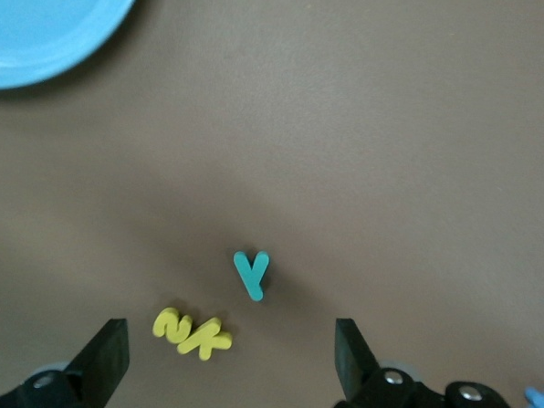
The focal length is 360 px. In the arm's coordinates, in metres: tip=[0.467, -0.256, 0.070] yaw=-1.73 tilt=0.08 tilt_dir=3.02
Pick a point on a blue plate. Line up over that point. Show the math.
Blue plate: at (31, 24)
Spot straight below the gripper: (239, 268)
Offset right in the image ≈ -0.125 m
Offset up in the image ≈ 0.157 m
Image right, in the arm's axes = (cos(yaw), sin(yaw)) = (cos(-1.73), sin(-1.73)) = (-0.159, -0.987)
Image up, in the arm's axes = (-sin(yaw), cos(yaw)) = (0.987, -0.159)
Move = offset right × image right + offset up × image up = -0.125 × (-0.159, -0.987) + 0.157 × (0.987, -0.159) = (0.175, 0.098) m
Target = tip + move = (0.467, -0.256) + (0.175, 0.098) = (0.642, -0.158) m
Length of the move = √(0.175² + 0.098²) = 0.201 m
Lined up before moving (within 0.02 m)? 0.201 ≥ 0.02, so no
